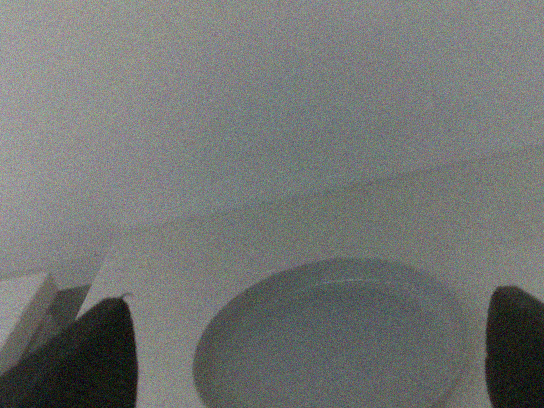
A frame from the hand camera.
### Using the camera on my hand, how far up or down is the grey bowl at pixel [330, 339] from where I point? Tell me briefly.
Nudge it 0.180 metres down.

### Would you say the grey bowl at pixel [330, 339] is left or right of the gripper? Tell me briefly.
Right, no doubt.

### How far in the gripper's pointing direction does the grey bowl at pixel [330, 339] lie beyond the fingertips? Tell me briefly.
The grey bowl at pixel [330, 339]: 0.251 metres.

